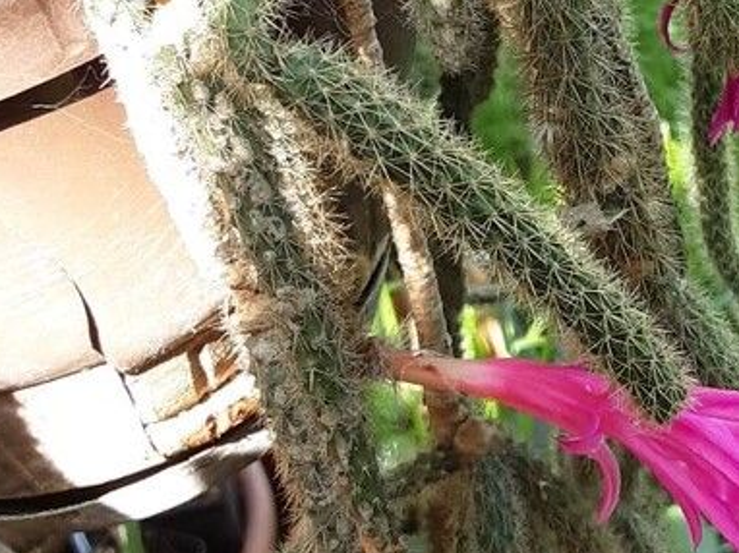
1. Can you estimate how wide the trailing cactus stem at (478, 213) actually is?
1.6 cm
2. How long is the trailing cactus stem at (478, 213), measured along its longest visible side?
9.5 cm
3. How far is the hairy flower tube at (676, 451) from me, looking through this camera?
43.9 cm
